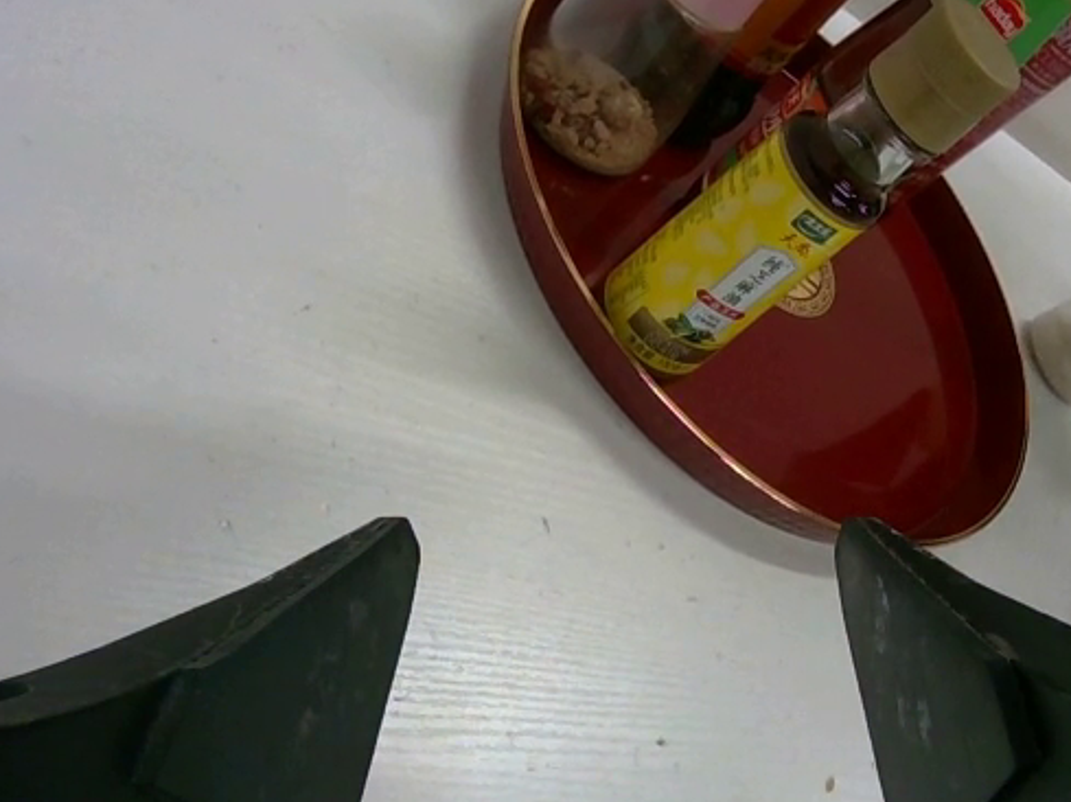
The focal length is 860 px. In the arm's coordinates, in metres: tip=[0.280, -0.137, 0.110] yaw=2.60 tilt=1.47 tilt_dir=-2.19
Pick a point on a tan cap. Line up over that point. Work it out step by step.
Tan cap: at (951, 69)
Spot straight below the gripper: (400, 672)
Offset right in the image ≈ 0.050 m
Offset up in the image ≈ 0.112 m
Image right, in the arm's axes = (cos(yaw), sin(yaw)) = (cos(2.60), sin(2.60)) = (-0.857, 0.516)
Image up, in the arm's axes = (-sin(yaw), cos(yaw)) = (-0.516, -0.857)
Move = offset right * image right + offset up * image up = 0.050 * (-0.857, 0.516) + 0.112 * (-0.516, -0.857) = (-0.101, -0.070) m
Target = tip + move = (0.280, -0.137) + (-0.101, -0.070) = (0.179, -0.207) m
Distance to move = sqrt((-0.101)^2 + (-0.070)^2) = 0.123 m
Lined up before moving (within 0.02 m)? 0.123 >= 0.02, so no
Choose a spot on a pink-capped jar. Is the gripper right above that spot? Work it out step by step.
Pink-capped jar: at (638, 36)
Spot straight below the gripper: (400, 672)
Offset right in the image ≈ 0.022 m
Offset up in the image ≈ 0.207 m
Image right, in the arm's axes = (cos(yaw), sin(yaw)) = (cos(2.60), sin(2.60)) = (-0.857, 0.516)
Image up, in the arm's axes = (-sin(yaw), cos(yaw)) = (-0.516, -0.857)
Move = offset right * image right + offset up * image up = 0.022 * (-0.857, 0.516) + 0.207 * (-0.516, -0.857) = (-0.126, -0.166) m
Target = tip + move = (0.280, -0.137) + (-0.126, -0.166) = (0.154, -0.303) m
Distance to move = sqrt((-0.126)^2 + (-0.166)^2) = 0.208 m
Lined up (within 0.02 m)? 0.208 >= 0.02, so no
